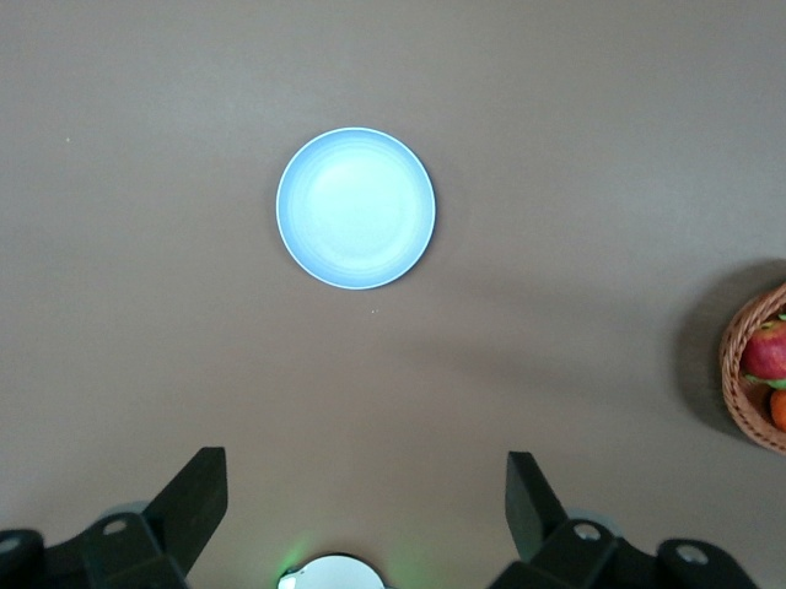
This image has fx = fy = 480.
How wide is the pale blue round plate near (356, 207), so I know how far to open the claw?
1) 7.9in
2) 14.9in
1
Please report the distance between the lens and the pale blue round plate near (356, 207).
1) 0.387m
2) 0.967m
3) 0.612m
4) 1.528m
3
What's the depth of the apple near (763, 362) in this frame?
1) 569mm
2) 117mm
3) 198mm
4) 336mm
1
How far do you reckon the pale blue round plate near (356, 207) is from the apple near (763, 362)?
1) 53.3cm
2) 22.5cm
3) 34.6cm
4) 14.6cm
1
